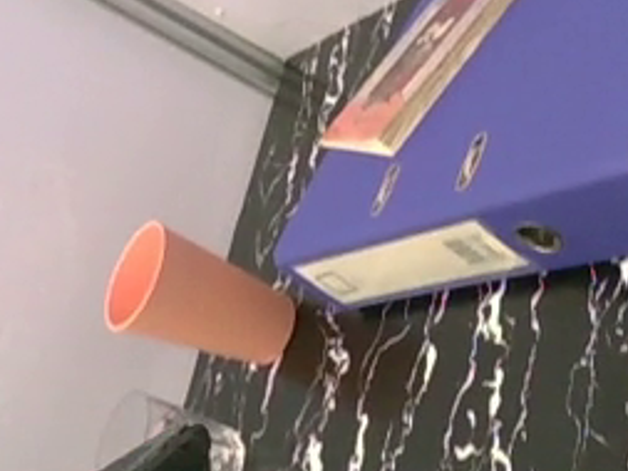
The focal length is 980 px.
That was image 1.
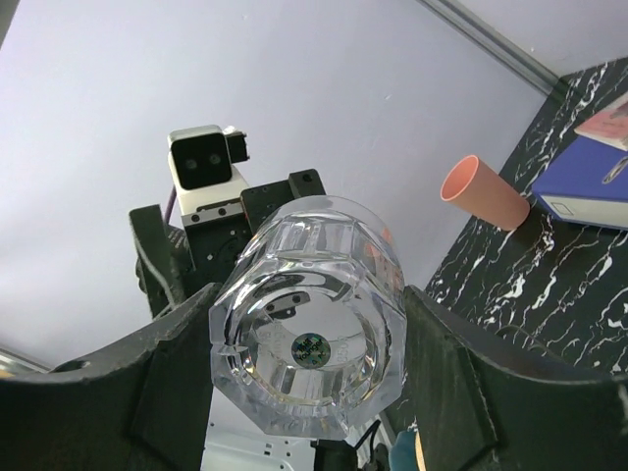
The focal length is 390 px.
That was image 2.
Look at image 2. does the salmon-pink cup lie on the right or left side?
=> Right
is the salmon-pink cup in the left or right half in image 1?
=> Left
